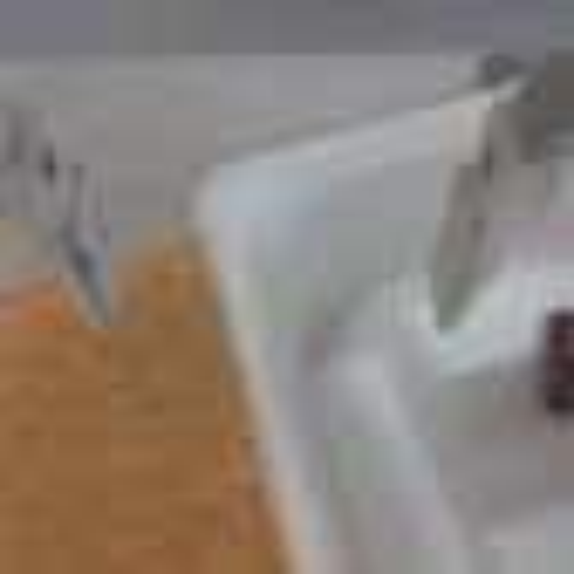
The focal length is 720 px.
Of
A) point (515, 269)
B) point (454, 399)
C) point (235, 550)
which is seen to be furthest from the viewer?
point (515, 269)

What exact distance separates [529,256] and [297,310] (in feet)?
0.47

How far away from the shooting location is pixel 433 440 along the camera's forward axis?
34.6 cm

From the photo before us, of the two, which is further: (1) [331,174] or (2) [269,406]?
(1) [331,174]

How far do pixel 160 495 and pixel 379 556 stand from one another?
0.352ft

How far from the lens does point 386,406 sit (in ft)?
1.18

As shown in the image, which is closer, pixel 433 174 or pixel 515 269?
pixel 433 174

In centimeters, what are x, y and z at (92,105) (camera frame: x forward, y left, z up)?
(36.8, 10.3, 9.3)

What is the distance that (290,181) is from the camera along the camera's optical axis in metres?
0.35

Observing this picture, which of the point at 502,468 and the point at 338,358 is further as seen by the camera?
the point at 338,358

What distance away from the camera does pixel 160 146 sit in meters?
0.40

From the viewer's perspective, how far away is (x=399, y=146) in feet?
1.17

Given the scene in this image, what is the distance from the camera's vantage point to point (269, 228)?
13.20 inches

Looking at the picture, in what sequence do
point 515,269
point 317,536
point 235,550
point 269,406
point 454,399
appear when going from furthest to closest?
point 515,269 → point 454,399 → point 235,550 → point 269,406 → point 317,536

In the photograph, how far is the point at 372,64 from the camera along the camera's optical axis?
1.333 ft

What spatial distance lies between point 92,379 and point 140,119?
0.466 ft

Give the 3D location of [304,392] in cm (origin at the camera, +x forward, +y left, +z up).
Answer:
(37.0, -0.5, -5.4)

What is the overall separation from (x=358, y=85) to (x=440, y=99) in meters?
0.06

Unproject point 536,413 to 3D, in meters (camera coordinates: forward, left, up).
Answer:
(0.350, -0.117, -0.061)

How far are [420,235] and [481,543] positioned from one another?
0.538ft

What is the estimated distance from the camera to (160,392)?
1.256 feet

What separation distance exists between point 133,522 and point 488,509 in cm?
16.3

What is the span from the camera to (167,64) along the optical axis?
1.199 feet
